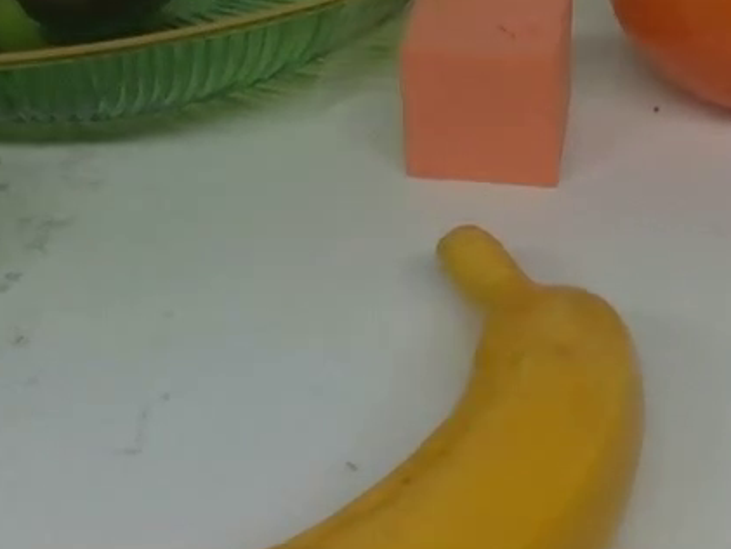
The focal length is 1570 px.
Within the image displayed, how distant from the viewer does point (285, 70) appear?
0.37 metres

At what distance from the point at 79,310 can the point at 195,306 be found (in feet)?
0.08

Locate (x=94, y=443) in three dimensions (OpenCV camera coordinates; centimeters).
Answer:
(-5.2, 3.3, 30.5)

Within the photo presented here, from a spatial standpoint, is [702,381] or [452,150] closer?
[702,381]

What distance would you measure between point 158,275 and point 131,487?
6.1 centimetres

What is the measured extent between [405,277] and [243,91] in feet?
0.28

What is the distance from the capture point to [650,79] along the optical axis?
38.3 centimetres

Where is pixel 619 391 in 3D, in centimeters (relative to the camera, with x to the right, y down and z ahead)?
(4.3, 2.0, 26.4)

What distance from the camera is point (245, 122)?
0.38 meters

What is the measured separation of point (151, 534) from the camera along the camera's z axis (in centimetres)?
28.6

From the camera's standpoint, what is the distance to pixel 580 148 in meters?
0.36

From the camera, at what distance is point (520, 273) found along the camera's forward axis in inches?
12.13

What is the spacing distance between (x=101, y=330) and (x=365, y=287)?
55mm

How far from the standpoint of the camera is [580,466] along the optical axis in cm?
24.9

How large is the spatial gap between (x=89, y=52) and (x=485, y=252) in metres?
0.10

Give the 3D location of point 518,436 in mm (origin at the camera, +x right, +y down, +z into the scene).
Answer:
(25, 26, 252)

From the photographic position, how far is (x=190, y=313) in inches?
13.06

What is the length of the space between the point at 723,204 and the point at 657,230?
0.058 ft

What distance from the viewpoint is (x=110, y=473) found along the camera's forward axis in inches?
11.77
